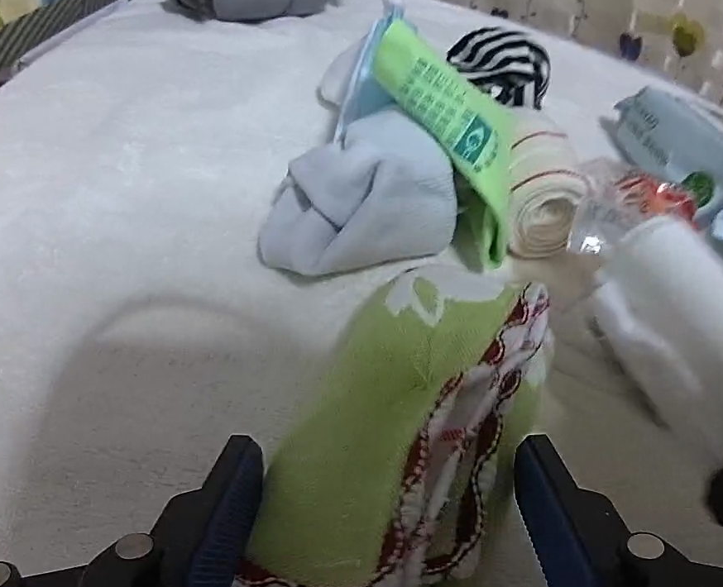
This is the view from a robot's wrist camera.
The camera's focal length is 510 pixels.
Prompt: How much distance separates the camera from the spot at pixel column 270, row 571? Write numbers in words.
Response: Nine centimetres.

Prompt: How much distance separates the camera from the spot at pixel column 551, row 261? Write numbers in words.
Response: Twenty-two centimetres.

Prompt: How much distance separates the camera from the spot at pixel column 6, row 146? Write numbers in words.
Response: Twenty-two centimetres.

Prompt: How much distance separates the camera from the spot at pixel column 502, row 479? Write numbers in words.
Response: Twelve centimetres.

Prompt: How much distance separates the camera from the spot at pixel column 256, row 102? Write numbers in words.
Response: Twenty-seven centimetres.

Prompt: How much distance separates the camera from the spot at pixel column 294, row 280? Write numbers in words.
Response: Eighteen centimetres.

